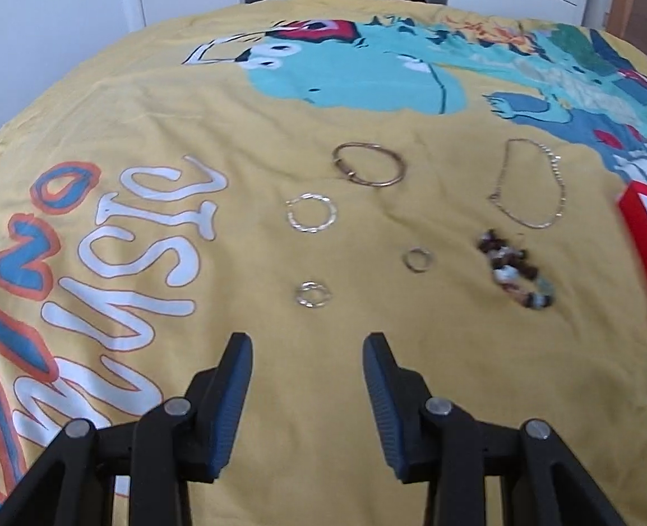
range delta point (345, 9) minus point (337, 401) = 55.0 centimetres
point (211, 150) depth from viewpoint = 31.6 centimetres
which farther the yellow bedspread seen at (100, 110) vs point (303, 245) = The yellow bedspread seen at (100, 110)
